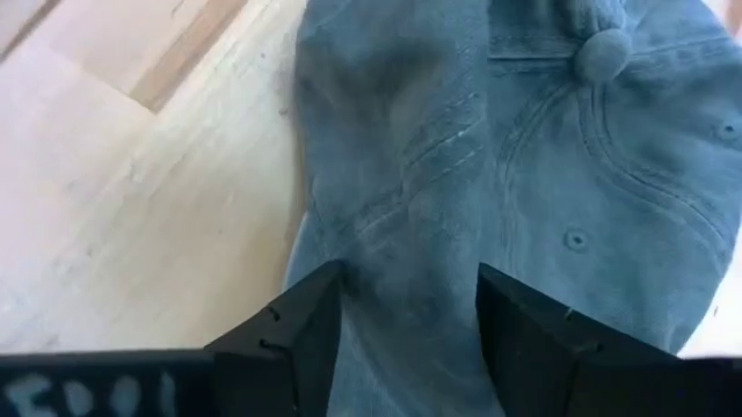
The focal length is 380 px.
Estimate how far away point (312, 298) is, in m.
0.08
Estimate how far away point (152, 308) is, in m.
0.13
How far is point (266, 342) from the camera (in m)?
0.06
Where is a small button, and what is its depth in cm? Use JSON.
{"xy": [601, 58], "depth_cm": 11.1}
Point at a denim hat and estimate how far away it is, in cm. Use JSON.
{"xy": [522, 125], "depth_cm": 12.6}
